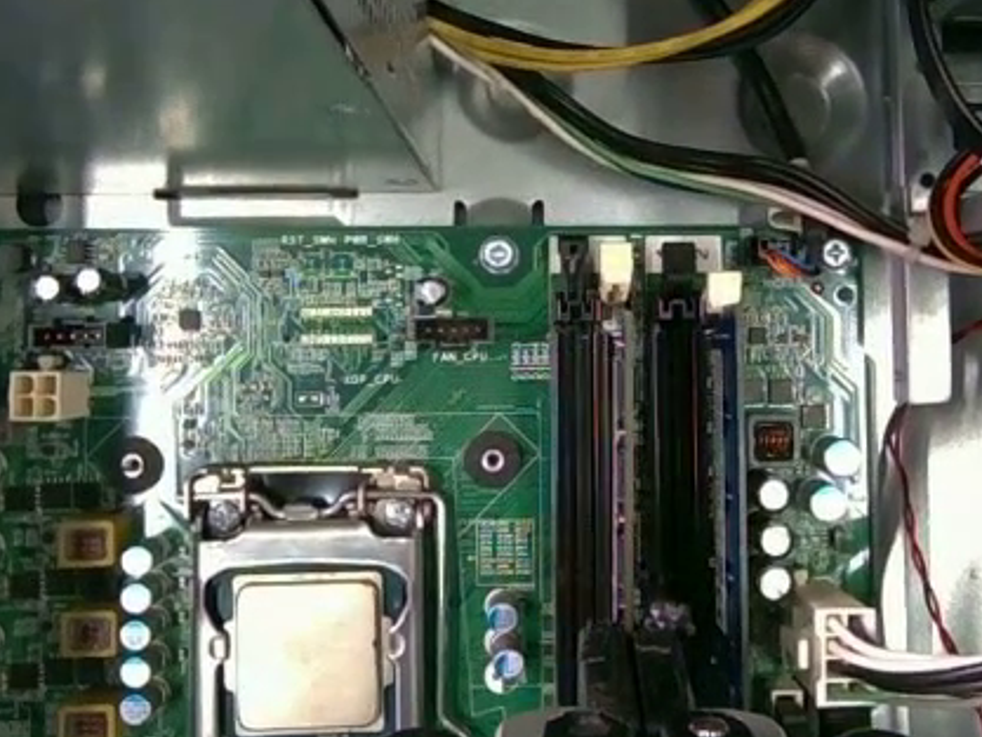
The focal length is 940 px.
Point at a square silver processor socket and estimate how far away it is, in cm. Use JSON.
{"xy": [304, 629], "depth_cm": 18.9}
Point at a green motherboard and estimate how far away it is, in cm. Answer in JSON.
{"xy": [34, 392], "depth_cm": 18.6}
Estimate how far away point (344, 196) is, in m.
0.203
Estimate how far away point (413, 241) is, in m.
0.200
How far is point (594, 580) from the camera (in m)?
0.186
